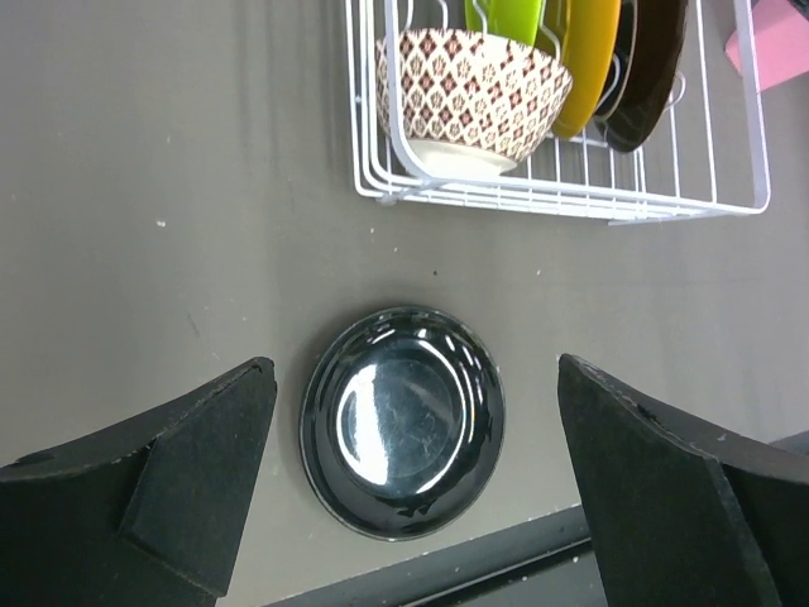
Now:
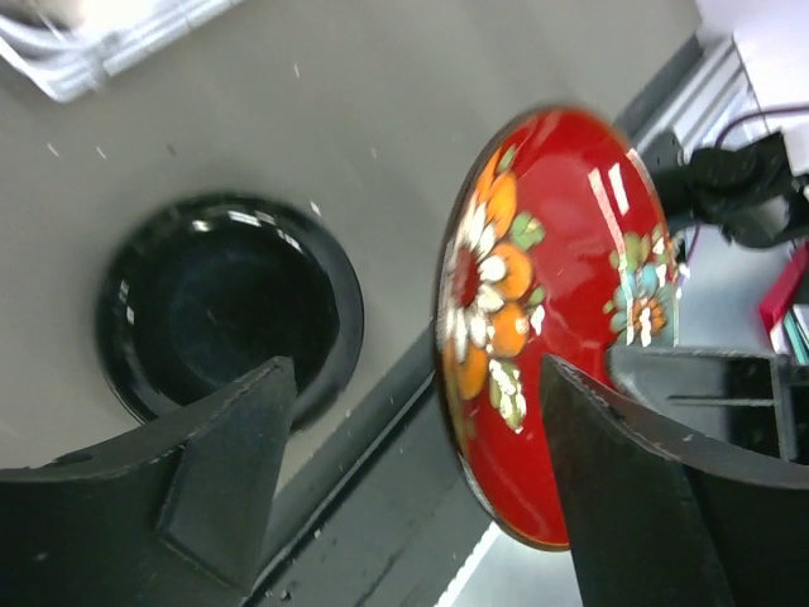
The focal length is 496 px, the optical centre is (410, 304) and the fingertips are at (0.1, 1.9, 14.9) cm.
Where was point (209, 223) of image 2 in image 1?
[429, 333]
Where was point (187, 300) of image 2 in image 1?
[380, 376]
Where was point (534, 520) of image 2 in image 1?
out of view
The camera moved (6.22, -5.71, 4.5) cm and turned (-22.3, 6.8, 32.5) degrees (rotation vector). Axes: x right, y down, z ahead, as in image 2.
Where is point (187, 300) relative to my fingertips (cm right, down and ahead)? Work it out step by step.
Same point in image 1: (380, 376)
Lens distortion: small
Without the rotation = (380, 376) rotated by (22.3, -6.8, -32.5) degrees = (312, 212)
Disparity in x = 312 - 187 = 125 px
Pixels from centre = 312 - 410 = -98 px
Depth = (focal length × move right - pixels from centre × move ahead) / disparity = (496 × 6.22 - (-98) × 4.5) / 125 = (3085.12 - (-441)) / 125 = 3526.12 / 125 = 28.2 cm
Right of the camera = (x - centre x) × depth / focal length = (187 - 410) × 28.2 / 496 = -12.7 cm
Down from the camera = (y - centre y) × depth / focal length = (300 - 304) × 28.2 / 496 = -0.2 cm
Offset = (right, down, depth) - fingertips = (-12.7, -0.2, 28.2) - (0.1, 1.9, 14.9) = (-12.8, -2.1, 13.3) cm
Is that point where the fingertips would close? no
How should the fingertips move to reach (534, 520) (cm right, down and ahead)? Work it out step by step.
Same point in image 1: out of view, so can't triangulate
Depth ≈ 15.9 cm
Right of the camera = (x - centre x) × depth / focal length = (534 - 410) × 15.9 / 496 = 4.0 cm
Down from the camera = (y - centre y) × depth / focal length = (520 - 304) × 15.9 / 496 = 6.9 cm
Offset = (right, down, depth) - fingertips = (4.0, 6.9, 15.9) - (0.1, 1.9, 14.9) = (3.9, 5.0, 1.0) cm
Is that point where the fingertips would close? no
